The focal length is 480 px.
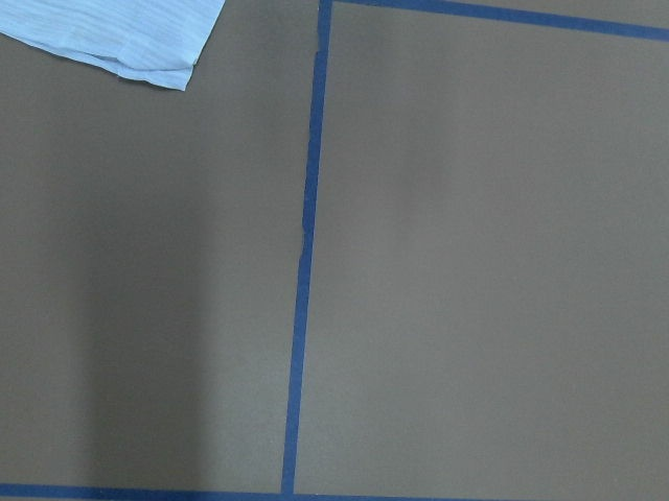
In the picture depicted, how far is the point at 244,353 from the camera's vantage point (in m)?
0.375

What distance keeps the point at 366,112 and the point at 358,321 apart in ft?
0.539

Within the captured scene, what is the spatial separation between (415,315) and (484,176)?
0.405ft

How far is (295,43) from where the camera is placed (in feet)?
1.207

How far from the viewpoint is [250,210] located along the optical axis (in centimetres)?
37.0

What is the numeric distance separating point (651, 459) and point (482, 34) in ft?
1.247

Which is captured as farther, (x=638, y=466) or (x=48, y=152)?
(x=638, y=466)

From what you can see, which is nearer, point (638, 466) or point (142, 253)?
point (142, 253)

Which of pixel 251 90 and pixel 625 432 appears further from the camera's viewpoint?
pixel 625 432

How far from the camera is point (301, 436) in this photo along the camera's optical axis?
0.381 meters

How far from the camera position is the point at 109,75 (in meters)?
0.358

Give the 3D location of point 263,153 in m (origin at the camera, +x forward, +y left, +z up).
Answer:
(0.369, 0.055, 0.073)

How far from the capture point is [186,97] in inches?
14.29

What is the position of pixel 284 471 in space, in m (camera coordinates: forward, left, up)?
(0.381, 0.040, -0.175)

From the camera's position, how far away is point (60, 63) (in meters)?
0.355

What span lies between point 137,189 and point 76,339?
0.122 m

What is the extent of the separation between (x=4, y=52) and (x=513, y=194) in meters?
0.399

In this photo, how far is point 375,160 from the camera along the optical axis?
0.377 meters

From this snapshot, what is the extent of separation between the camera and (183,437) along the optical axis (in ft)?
1.224

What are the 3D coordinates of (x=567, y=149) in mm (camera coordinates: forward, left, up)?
(389, -186, 80)

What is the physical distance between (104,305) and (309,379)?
0.546 feet
